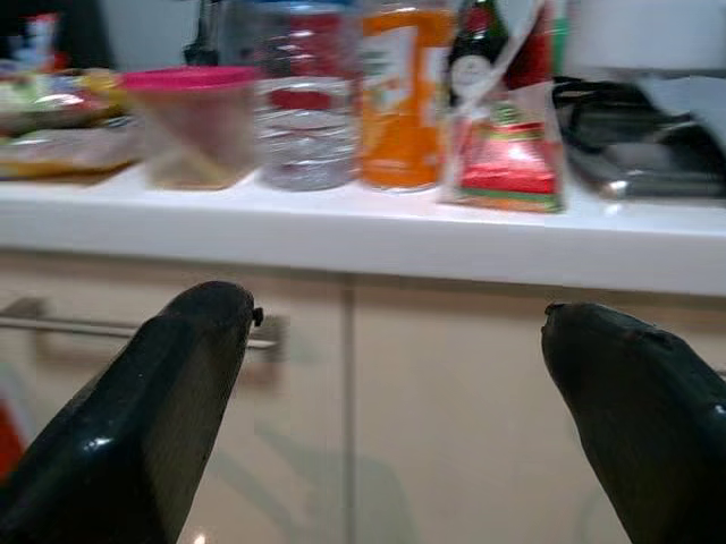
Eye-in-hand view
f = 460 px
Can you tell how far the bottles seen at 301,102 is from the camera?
26.3 centimeters.
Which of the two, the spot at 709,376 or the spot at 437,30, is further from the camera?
The spot at 437,30.
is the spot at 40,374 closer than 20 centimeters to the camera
Nope.
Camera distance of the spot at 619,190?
25.1 centimeters.
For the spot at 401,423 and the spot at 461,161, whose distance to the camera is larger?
The spot at 401,423.
